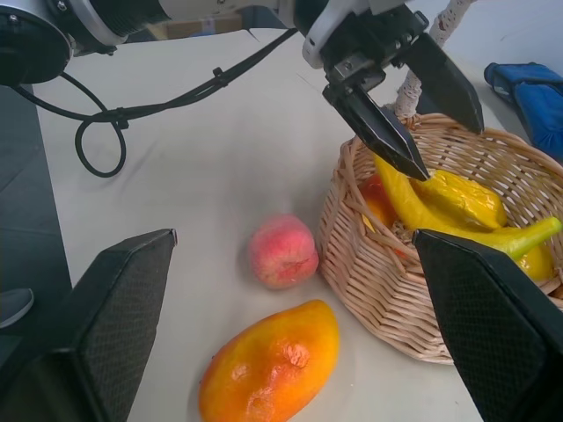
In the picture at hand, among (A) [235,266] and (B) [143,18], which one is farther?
(A) [235,266]

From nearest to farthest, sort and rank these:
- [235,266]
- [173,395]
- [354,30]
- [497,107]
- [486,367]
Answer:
1. [486,367]
2. [354,30]
3. [173,395]
4. [235,266]
5. [497,107]

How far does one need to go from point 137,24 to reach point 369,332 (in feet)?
0.96

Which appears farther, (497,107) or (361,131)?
(497,107)

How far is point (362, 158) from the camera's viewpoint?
0.31 m

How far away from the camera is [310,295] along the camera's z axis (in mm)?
306

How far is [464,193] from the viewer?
0.33m

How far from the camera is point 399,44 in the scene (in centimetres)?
19.4

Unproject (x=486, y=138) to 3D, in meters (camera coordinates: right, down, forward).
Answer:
(0.210, -0.072, 0.339)

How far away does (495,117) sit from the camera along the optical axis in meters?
0.58

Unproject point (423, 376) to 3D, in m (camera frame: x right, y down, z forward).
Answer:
(0.115, 0.129, 0.264)

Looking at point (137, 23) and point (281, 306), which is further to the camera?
point (281, 306)

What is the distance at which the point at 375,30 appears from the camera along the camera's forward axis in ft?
0.62

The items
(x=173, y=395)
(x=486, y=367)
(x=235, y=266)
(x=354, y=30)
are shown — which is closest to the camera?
(x=486, y=367)

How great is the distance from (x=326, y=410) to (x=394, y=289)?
4.01 inches

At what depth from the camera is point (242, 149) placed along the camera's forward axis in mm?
440

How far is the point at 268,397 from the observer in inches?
8.02

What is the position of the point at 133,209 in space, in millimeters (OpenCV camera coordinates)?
(-147, -1, 358)

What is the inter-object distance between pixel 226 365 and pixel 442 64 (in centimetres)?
22.6

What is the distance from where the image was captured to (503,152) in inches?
13.23

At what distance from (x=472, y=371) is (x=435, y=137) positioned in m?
0.32

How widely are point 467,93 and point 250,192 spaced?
239 mm

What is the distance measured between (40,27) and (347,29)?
7.48 inches
